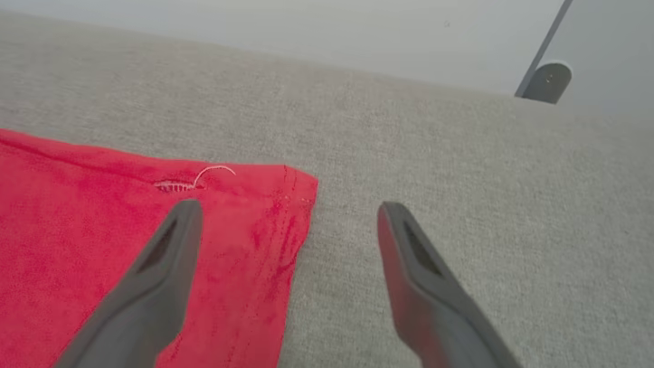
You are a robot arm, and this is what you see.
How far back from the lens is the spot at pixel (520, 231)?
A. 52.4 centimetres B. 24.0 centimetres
B
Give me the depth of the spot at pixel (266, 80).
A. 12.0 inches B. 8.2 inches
A
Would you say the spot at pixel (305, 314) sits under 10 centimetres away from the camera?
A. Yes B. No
B
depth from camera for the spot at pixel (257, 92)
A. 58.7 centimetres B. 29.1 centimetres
B
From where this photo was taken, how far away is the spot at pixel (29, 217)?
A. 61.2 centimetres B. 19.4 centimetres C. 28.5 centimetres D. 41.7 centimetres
B
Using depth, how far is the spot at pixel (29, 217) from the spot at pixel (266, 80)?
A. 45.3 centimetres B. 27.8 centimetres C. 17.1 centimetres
C
